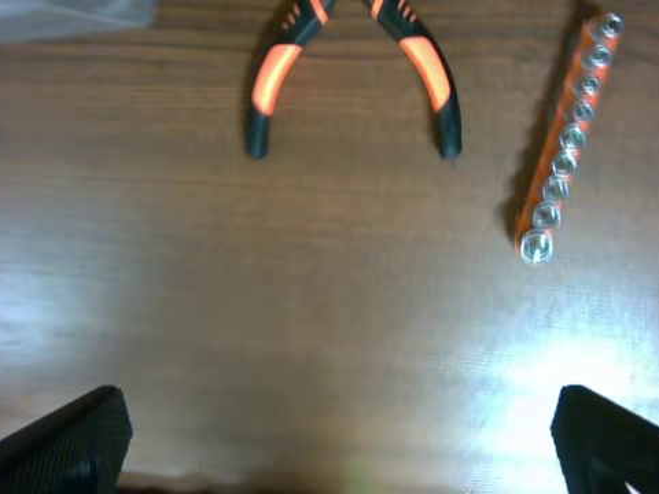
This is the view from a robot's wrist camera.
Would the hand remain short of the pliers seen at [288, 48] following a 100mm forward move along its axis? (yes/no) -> yes
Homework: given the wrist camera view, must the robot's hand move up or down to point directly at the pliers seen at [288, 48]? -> up
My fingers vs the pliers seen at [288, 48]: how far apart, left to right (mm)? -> left by 24mm
